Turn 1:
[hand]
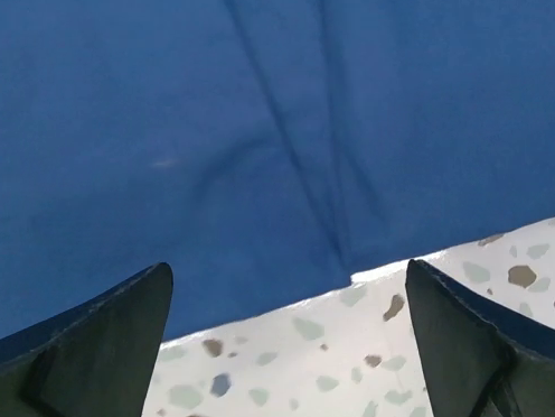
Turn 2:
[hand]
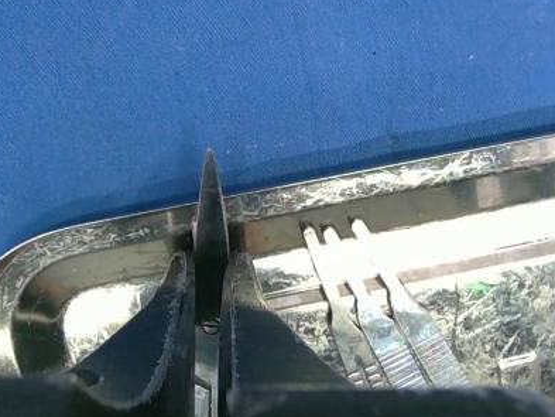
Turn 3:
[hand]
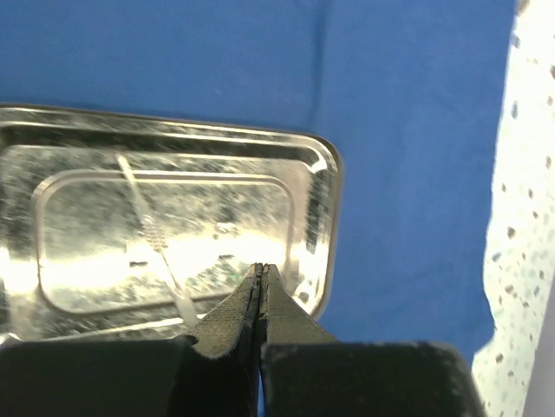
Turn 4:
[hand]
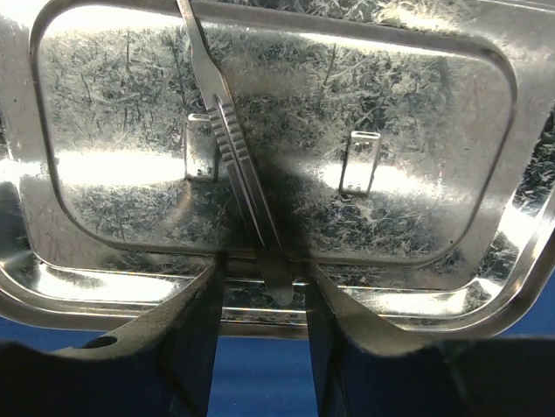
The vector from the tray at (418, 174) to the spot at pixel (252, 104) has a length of 7 cm.
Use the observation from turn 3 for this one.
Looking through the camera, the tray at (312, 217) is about 28 cm away.
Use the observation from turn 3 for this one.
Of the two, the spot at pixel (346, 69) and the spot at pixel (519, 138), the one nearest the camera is the spot at pixel (346, 69).
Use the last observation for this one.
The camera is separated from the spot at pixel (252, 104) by 12 cm.
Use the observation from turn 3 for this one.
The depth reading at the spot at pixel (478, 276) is 41 cm.
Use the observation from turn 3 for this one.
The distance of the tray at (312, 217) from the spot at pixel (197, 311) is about 12 cm.
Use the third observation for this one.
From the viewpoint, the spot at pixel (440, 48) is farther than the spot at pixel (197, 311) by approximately 6 cm.
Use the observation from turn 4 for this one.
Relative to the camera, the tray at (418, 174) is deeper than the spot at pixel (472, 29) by 2 cm.
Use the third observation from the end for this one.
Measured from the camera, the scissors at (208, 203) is 13 cm away.
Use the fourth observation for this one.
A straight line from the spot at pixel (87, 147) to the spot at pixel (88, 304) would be 7 cm long.
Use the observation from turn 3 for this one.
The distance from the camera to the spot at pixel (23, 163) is 18 cm.
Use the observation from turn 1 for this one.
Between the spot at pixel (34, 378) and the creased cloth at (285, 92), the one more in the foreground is the spot at pixel (34, 378).
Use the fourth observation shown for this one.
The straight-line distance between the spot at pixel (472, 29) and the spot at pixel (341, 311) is 10 cm.
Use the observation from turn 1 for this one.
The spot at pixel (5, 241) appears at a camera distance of 27 cm.
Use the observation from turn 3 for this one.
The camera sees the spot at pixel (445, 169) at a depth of 35 cm.
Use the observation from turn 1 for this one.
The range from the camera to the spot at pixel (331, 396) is 29 cm.
